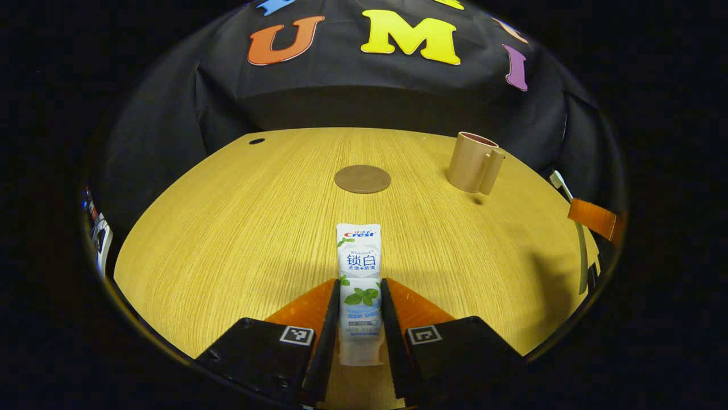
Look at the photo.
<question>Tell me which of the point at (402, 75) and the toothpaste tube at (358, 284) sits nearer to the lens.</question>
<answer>toothpaste tube at (358, 284)</answer>
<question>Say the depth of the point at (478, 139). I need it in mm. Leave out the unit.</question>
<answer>246</answer>
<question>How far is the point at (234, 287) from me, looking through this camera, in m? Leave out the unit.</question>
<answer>0.132</answer>
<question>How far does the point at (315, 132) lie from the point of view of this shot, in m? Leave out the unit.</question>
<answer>0.512</answer>
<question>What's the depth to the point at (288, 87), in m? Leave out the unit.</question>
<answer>0.433</answer>
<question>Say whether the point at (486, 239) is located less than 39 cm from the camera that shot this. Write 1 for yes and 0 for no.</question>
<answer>1</answer>
